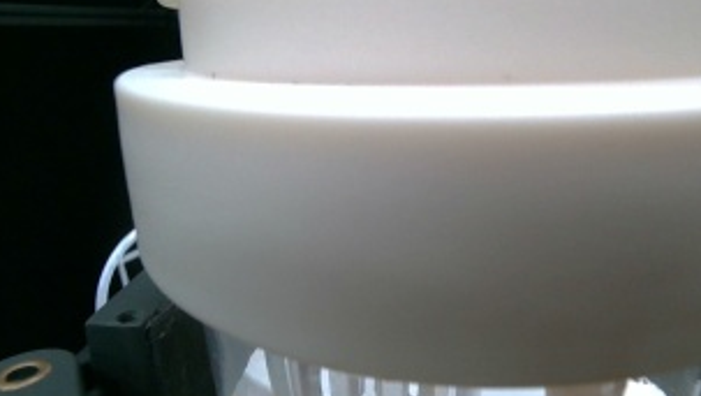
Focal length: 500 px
lens-to-surface at (x=70, y=70) distance: 1.062 m
estimated depth of the surface at (x=35, y=244): 0.990 m
camera range to the surface at (x=61, y=68): 1.044 m
range the surface at (x=35, y=244) to the surface at (x=61, y=68): 0.344 m
